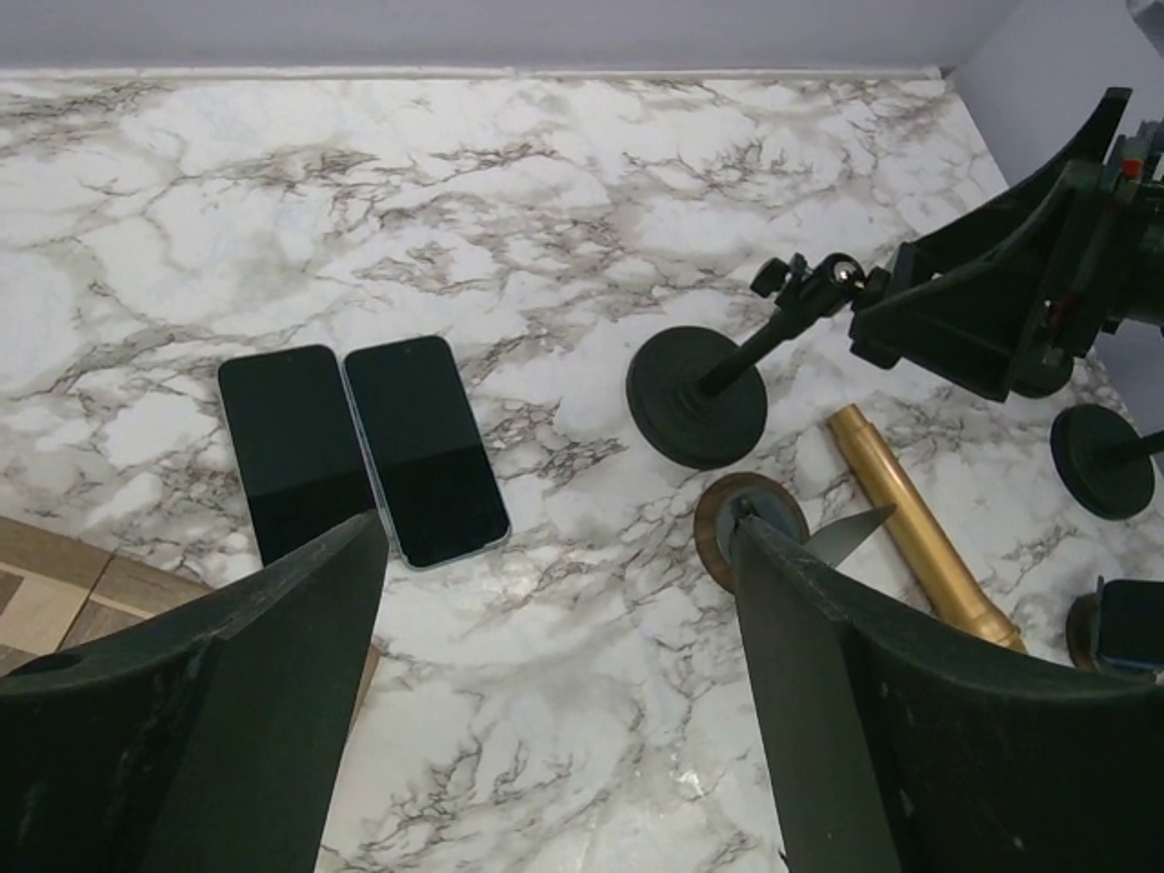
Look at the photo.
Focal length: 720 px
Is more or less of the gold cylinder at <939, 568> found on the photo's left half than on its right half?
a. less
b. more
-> a. less
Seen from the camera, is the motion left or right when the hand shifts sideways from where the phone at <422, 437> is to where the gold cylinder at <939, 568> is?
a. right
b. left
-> a. right
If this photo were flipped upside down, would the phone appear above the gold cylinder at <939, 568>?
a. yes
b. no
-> b. no
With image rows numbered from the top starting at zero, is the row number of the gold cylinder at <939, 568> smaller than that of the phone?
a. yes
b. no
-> b. no
